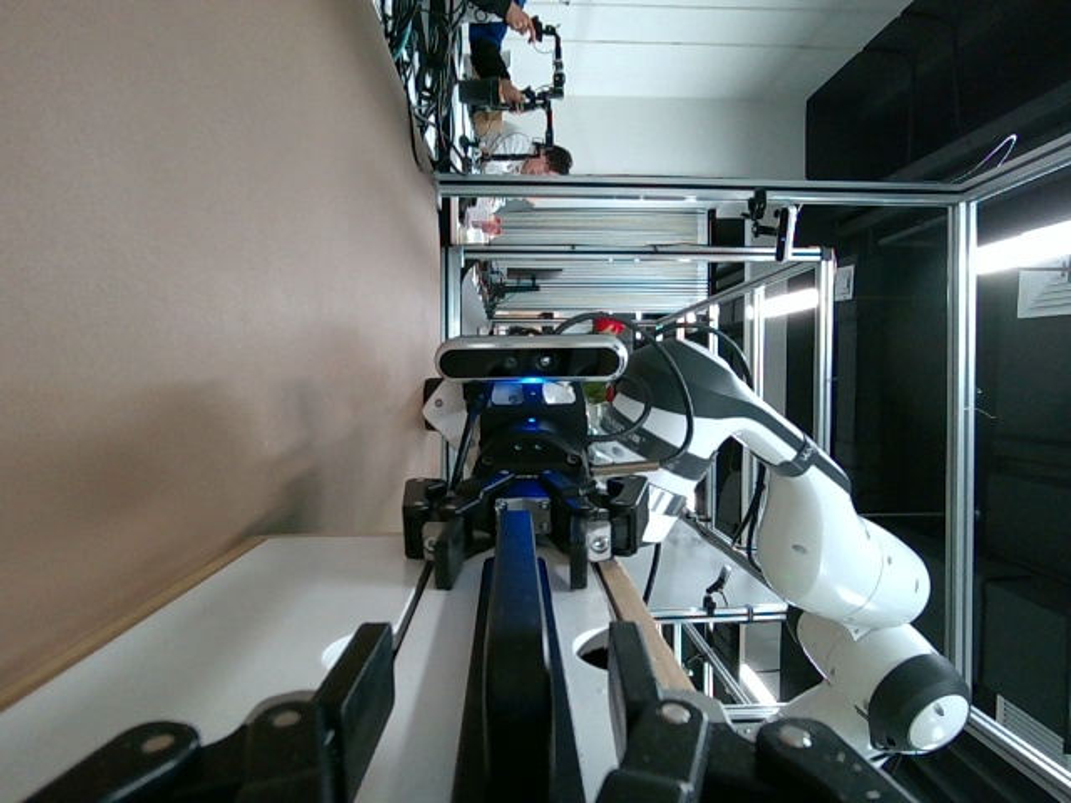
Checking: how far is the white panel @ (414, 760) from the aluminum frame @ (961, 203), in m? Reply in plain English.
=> They're about 1.647m apart.
